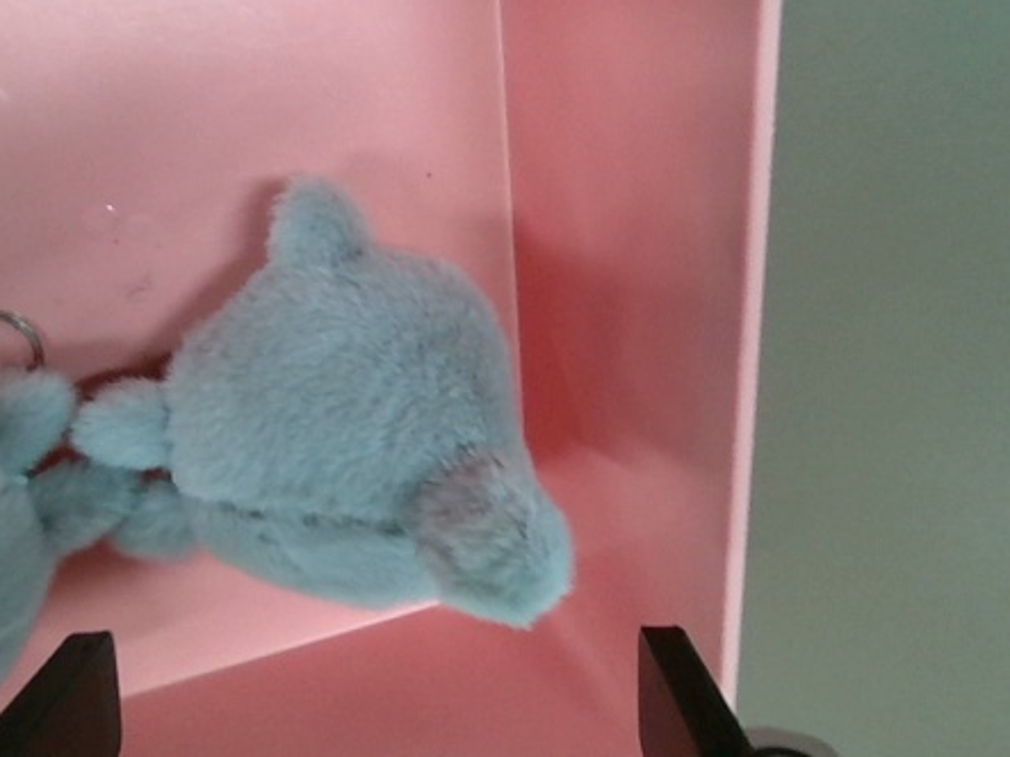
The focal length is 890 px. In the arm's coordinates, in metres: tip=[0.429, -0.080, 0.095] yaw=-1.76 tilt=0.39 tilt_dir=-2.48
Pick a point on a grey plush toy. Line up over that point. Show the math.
Grey plush toy: pixel (349, 436)
Where the gripper would land: (337, 536)
Gap right in the picture ≈ 0.005 m
Gap up in the picture ≈ 0.024 m
Picture right, in the arm's axes = (cos(yaw), sin(yaw)) = (cos(-1.76), sin(-1.76)) = (-0.188, -0.982)
Picture up, in the arm's axes = (-sin(yaw), cos(yaw)) = (0.982, -0.188)
Move = gap right × picture right + gap up × picture up = 0.005 × (-0.188, -0.982) + 0.024 × (0.982, -0.188) = (0.023, -0.009) m
New position = tip + move = (0.429, -0.080) + (0.023, -0.009) = (0.452, -0.089) m
Distance to move = √(0.023² + (-0.009)²) = 0.025 m
Already lined up (within 0.02 m)? 0.025 ≥ 0.02, so no
